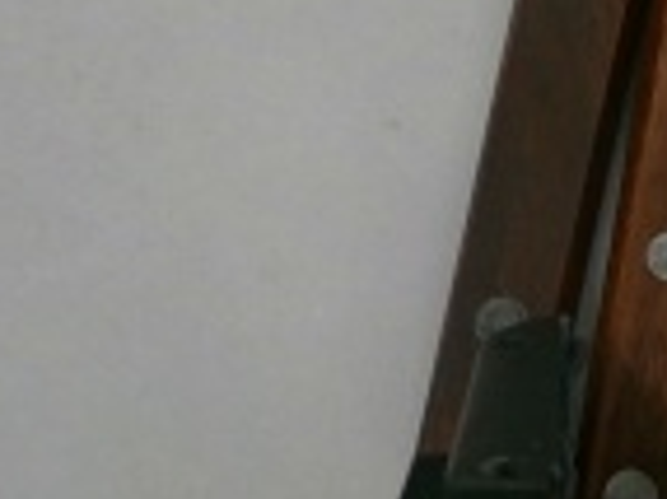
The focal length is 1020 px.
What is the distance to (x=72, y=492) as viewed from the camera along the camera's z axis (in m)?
0.13

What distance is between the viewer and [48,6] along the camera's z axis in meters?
0.15

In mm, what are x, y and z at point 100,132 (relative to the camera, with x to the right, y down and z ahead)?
(-29, -15, 145)

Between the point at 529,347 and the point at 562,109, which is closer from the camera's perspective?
the point at 529,347

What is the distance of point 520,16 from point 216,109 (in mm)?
42

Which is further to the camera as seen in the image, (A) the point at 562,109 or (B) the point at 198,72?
(B) the point at 198,72

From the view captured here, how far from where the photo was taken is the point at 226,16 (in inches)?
5.75

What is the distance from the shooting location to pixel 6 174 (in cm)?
14.7

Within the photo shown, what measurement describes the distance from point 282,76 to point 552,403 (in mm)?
76

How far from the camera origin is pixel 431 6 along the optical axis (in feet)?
0.45

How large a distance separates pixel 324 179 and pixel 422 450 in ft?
0.16

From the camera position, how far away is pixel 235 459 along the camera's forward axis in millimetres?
125

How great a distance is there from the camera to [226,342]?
0.13 m

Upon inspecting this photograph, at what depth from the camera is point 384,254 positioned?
129 mm

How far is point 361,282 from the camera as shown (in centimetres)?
12.8

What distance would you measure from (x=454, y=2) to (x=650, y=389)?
0.07 metres

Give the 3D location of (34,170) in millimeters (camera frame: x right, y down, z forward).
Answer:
(-38, -10, 146)

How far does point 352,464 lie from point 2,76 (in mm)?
73

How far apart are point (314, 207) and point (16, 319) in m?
0.04

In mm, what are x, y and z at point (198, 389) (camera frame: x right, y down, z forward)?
(-16, 17, 129)

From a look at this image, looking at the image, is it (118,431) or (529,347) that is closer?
(529,347)

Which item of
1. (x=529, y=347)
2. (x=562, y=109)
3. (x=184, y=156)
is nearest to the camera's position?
(x=529, y=347)

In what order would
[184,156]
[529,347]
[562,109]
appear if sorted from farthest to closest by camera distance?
[184,156] > [562,109] > [529,347]
